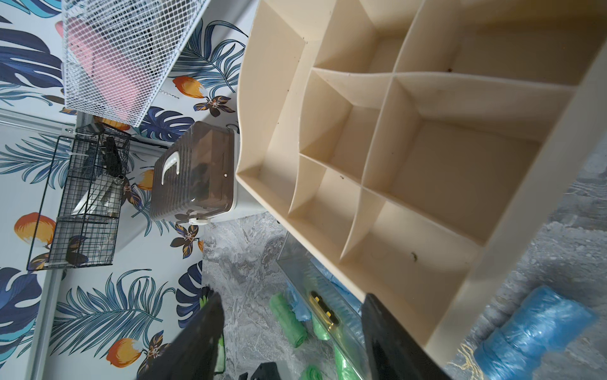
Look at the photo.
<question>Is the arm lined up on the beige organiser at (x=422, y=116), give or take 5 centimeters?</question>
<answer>No</answer>
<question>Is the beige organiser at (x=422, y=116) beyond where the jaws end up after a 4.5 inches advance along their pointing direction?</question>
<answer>No</answer>
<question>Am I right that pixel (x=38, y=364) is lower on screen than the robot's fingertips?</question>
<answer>Yes</answer>
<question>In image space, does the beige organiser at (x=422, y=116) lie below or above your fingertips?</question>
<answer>Above</answer>
